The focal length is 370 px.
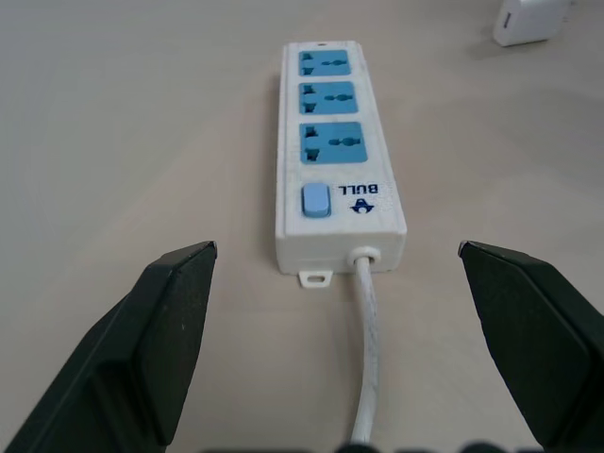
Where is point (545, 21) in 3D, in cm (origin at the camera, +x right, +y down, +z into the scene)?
(19.9, -17.0, 30.1)

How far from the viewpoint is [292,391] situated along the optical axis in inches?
6.14

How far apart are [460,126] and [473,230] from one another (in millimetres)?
91

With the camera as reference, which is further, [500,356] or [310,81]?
[310,81]

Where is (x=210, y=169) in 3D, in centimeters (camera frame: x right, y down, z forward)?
(-5.8, -3.7, 23.8)

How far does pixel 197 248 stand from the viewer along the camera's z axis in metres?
0.091

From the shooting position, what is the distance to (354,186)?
17.5cm

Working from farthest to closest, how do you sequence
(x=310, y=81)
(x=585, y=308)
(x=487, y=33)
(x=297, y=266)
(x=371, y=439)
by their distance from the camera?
(x=487, y=33), (x=310, y=81), (x=297, y=266), (x=371, y=439), (x=585, y=308)

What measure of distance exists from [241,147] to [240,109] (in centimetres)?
4.4

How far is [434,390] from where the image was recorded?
0.152 m

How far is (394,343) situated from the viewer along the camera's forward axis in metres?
0.166

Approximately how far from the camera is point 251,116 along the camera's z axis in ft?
0.887

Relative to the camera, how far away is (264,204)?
22.0 cm

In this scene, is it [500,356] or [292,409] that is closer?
[500,356]

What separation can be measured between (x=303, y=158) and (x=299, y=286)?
0.212 ft

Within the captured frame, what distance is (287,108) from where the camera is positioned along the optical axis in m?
0.217

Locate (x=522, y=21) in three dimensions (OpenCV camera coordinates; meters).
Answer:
(0.178, -0.167, 0.296)

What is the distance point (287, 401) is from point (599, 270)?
16.4cm

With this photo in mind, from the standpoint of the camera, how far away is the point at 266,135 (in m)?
0.257

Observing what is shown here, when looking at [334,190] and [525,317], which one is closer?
[525,317]

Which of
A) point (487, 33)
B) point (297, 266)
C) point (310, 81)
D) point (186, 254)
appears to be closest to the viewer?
point (186, 254)

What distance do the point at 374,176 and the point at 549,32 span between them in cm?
26.2
